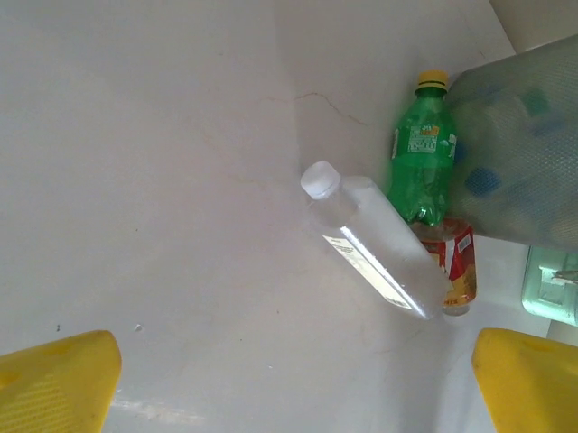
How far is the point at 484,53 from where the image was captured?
0.479 m

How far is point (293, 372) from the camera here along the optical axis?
0.339 metres

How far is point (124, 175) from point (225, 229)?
0.085 m

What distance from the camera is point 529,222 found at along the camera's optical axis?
1.165ft

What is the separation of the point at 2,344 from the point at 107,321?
2.22 inches

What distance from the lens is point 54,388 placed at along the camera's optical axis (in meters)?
0.071

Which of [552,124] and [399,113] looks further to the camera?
[399,113]

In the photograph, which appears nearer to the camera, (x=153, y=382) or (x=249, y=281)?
(x=153, y=382)

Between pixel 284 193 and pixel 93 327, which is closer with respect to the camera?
pixel 93 327

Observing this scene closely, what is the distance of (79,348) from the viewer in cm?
8.0

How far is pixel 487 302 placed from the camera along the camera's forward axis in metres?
0.543

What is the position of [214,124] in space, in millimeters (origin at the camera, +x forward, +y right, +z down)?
(274, -58, -70)

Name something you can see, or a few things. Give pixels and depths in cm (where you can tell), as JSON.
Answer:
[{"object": "clear bottle", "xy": [375, 246]}, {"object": "red-labelled bottle", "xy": [459, 266], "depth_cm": 38.4}]

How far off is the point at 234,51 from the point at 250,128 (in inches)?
2.37

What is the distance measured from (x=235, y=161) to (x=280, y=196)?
52 mm

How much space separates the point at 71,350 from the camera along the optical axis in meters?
0.079

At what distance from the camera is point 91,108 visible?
0.227 m

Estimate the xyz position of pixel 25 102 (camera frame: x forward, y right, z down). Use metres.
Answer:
(0.208, -0.156, -0.067)
